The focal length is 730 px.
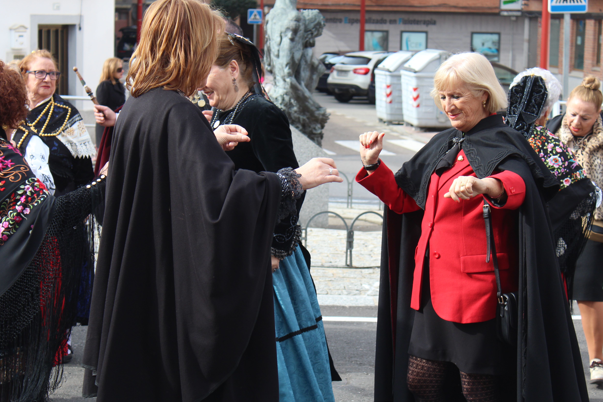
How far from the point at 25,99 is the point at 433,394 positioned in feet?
7.26

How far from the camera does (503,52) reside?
136ft

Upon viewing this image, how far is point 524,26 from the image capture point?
1564 inches

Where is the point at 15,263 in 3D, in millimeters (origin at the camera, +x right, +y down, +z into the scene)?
(-1175, 255, 3013)

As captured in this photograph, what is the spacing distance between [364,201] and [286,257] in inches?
287

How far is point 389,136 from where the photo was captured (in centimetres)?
1713

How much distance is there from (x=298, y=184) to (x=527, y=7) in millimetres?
37140

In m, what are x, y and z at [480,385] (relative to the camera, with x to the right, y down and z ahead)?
(0.69, 0.72, 2.85)

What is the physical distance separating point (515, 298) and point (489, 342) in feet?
0.66

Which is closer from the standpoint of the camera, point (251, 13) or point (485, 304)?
point (485, 304)

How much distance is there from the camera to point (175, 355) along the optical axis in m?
2.36

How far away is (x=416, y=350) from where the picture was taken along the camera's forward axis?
2.99 m

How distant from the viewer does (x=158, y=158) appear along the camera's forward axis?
229 cm

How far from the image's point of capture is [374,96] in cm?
2465

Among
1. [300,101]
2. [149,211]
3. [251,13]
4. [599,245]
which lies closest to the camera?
[149,211]

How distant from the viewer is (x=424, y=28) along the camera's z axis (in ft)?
138

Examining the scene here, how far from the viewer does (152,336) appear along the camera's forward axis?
7.81ft

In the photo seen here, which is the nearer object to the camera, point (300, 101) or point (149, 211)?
point (149, 211)

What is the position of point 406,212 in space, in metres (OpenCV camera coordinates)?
(0.45, 0.05, 3.19)

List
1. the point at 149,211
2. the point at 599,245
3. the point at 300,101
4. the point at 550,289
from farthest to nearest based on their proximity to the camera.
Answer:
the point at 300,101, the point at 599,245, the point at 550,289, the point at 149,211

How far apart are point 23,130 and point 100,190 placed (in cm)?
126

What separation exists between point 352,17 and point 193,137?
41.2 meters

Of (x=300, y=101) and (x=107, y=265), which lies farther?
(x=300, y=101)
